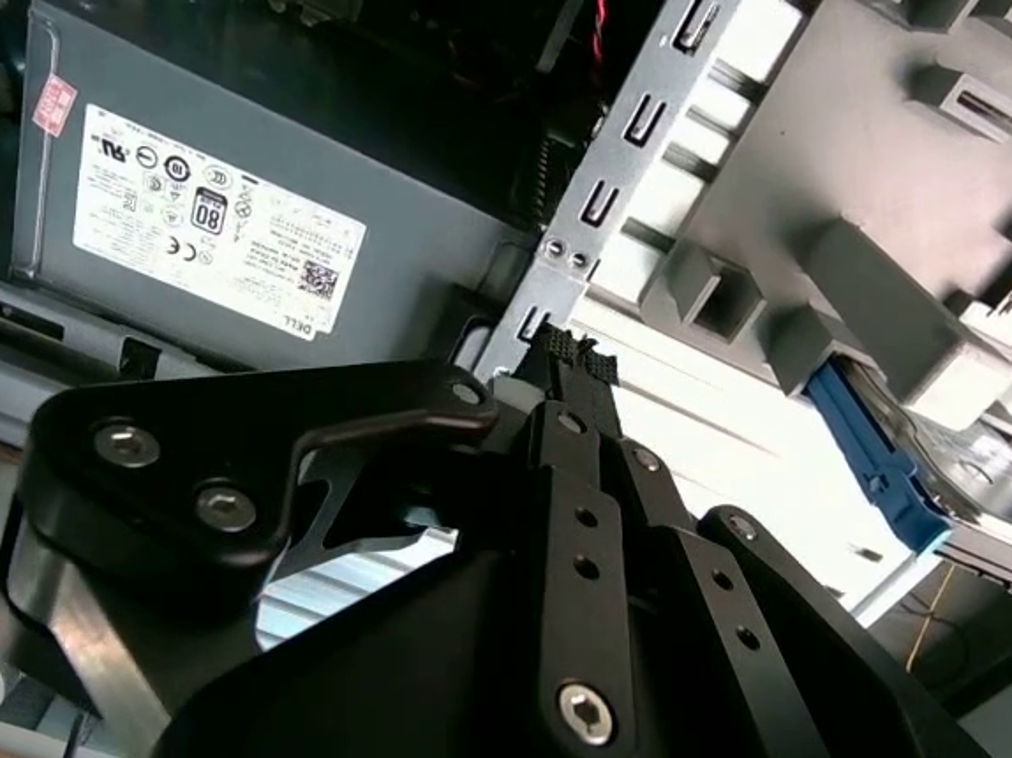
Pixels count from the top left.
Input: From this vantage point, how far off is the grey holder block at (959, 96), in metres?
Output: about 0.293 metres
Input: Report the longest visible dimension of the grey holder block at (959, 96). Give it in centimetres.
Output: about 4.2 centimetres
